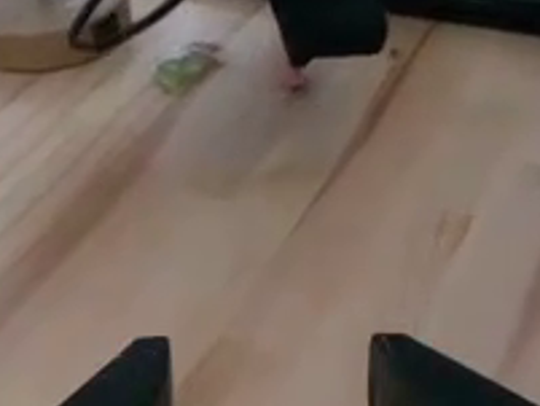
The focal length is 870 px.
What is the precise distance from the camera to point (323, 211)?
1.742ft

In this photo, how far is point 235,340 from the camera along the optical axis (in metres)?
0.451

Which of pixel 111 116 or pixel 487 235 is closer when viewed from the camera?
pixel 487 235

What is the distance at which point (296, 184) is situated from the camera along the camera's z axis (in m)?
0.553

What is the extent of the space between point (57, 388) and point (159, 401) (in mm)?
363

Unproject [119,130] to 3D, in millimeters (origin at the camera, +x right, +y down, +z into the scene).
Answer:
(-107, -51, 609)

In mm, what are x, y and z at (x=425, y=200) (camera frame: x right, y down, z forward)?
(92, -1, 537)

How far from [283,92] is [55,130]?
167 mm

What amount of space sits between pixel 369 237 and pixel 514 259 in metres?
0.080

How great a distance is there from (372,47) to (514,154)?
4.65 inches

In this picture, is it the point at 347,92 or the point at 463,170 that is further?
the point at 347,92

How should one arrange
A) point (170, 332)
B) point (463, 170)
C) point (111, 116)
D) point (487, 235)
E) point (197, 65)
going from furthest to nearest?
point (197, 65), point (111, 116), point (463, 170), point (487, 235), point (170, 332)

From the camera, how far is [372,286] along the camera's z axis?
47.9cm

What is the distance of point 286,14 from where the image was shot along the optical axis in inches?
20.73

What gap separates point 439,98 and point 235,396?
29.4 cm

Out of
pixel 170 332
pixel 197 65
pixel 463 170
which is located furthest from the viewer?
pixel 197 65

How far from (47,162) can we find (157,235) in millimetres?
115

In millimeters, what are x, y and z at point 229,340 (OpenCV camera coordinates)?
(-22, 71, 451)

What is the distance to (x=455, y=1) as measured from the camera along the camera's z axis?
2.304 feet

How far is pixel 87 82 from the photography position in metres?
0.661

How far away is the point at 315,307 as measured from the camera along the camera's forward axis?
0.467 metres

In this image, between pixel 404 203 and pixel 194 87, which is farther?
pixel 194 87

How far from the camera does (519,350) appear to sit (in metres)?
0.441
